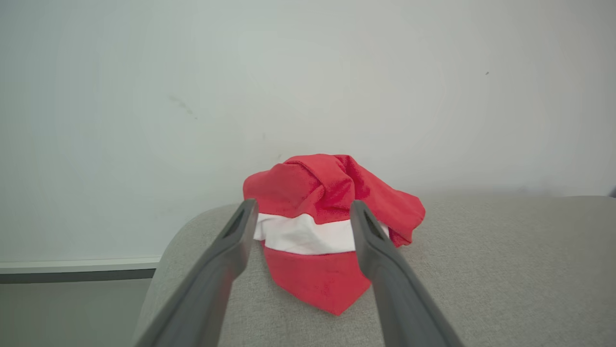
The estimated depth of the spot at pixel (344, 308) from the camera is 180 millimetres.
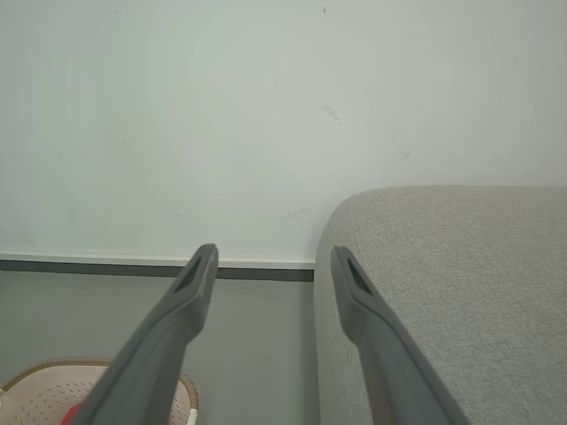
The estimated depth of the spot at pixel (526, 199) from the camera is 385 millimetres.
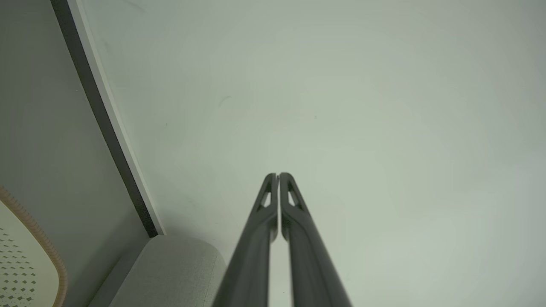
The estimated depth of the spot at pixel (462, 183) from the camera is 668 millimetres.
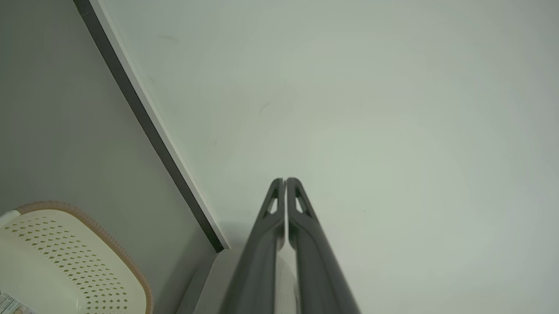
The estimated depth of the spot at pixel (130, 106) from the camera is 614 millimetres.
